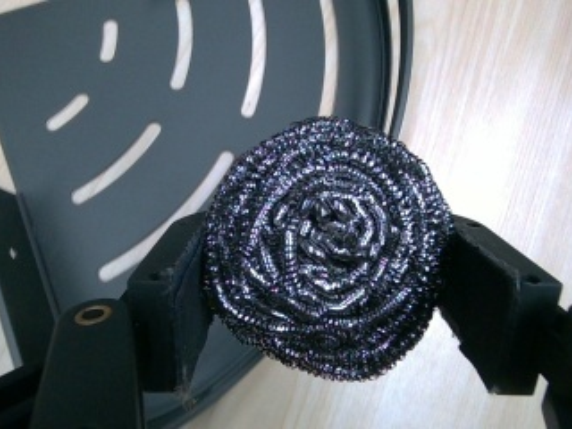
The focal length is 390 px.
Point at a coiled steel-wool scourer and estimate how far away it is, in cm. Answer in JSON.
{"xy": [329, 218], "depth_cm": 8.2}
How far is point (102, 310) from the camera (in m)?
0.068
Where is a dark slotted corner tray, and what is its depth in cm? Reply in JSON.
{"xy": [49, 238], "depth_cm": 18.5}
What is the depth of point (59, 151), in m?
0.194
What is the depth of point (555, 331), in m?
0.068
